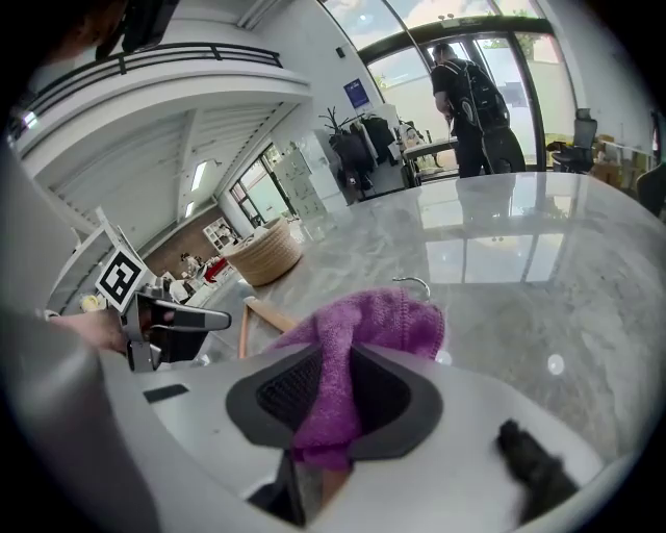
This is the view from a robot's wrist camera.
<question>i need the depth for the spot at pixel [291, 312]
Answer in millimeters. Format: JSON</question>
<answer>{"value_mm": 213}</answer>
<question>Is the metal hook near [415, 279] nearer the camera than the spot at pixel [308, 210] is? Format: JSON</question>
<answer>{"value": true}</answer>
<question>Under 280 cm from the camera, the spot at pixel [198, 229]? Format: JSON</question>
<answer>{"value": false}</answer>
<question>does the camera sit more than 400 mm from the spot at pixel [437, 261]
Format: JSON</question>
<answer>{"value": false}</answer>
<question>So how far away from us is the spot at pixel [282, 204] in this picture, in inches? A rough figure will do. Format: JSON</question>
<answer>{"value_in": 172}</answer>
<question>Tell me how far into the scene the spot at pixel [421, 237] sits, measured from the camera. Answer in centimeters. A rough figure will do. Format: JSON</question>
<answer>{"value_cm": 22}</answer>
